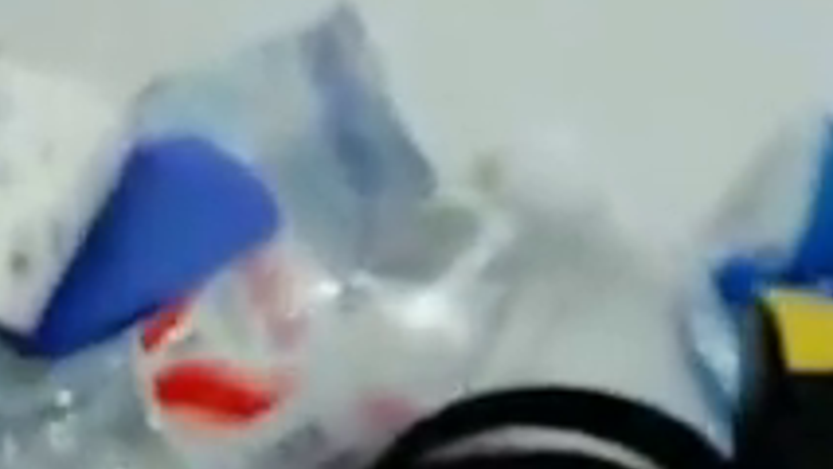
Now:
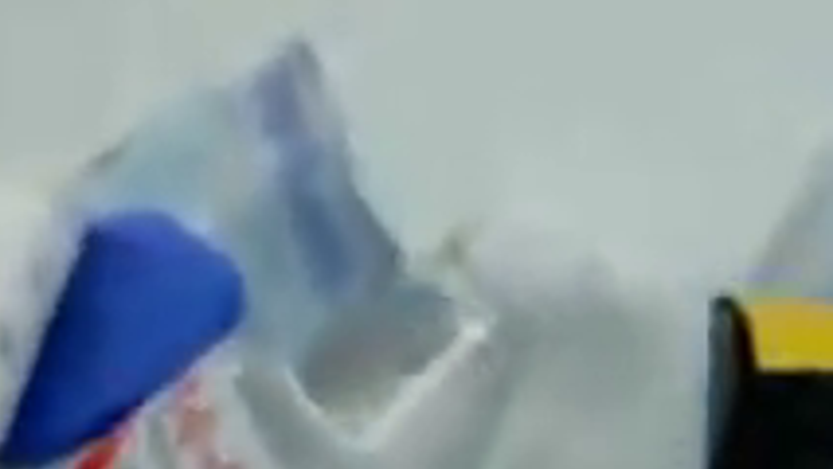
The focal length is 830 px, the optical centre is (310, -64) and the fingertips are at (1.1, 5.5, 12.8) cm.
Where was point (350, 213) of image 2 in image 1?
[389, 143]
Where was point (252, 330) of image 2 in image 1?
[287, 240]
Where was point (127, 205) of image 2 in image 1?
[169, 130]
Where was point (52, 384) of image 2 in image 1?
[88, 281]
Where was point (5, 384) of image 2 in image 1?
[48, 275]
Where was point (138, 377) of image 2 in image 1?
[173, 276]
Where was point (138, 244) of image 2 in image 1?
[178, 165]
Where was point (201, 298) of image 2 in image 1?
[237, 214]
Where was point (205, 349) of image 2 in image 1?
[239, 255]
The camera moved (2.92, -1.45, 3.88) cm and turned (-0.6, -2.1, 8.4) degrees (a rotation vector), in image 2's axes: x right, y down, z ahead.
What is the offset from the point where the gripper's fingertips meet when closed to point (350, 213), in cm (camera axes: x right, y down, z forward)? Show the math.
Match in image 1: (389, 143)
Lens distortion: small
Corrected for the turn = (389, 143) rotated by (0.6, 2.1, -8.4) degrees = (448, 119)
Shift in x = 448 - 350 = 98 px
Pixels from centre = 448 - 310 = 138 px
Depth = (focal length * move right - pixels from centre * move ahead) / shift = (830 * 2.92 - 138 * 3.88) / 98 = (2423.6 - 535.44) / 98 = 1888.16 / 98 = 19.3 cm
Right of the camera ~ 1.0 cm
Down from the camera ~ 6.7 cm
From the fingertips = (right, down, depth) - fingertips = (1.0, 6.7, 19.3) - (1.1, 5.5, 12.8) = (-0.1, 1.2, 6.5) cm
Is that point where the fingertips would close? no
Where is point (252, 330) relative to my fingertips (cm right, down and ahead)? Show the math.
Match in image 1: (287, 240)
Lens distortion: large, but it has little effect on this depth
Corrected for the turn = (287, 240) rotated by (0.6, 2.1, -8.4) degrees = (361, 228)
Shift in x = 361 - 252 = 109 px
Pixels from centre = 361 - 310 = 51 px
Depth = (focal length * move right - pixels from centre * move ahead) / shift = (830 * 2.92 - 51 * 3.88) / 109 = (2423.6 - 197.88) / 109 = 2225.72 / 109 = 20.4 cm
Right of the camera ~ -1.6 cm
Down from the camera ~ 10.5 cm
From the fingertips = (right, down, depth) - fingertips = (-1.6, 10.5, 20.4) - (1.1, 5.5, 12.8) = (-2.7, 5.0, 7.6) cm
Is that point where the fingertips would close? no
